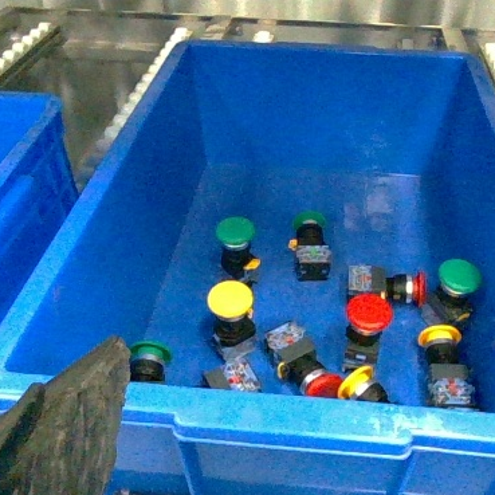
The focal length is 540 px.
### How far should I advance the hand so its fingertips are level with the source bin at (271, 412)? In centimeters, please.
Approximately 11.8 centimeters

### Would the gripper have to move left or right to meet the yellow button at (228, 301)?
Left

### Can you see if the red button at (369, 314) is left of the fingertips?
No

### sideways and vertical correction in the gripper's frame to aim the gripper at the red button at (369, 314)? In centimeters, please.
Right by 5.5 centimeters, down by 21.4 centimeters

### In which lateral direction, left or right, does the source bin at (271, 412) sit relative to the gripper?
Left

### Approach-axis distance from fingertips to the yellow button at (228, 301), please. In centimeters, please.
Approximately 29.9 centimeters

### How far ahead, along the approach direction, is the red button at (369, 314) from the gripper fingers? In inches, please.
Approximately 11.4 inches

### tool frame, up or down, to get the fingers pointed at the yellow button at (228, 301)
Down

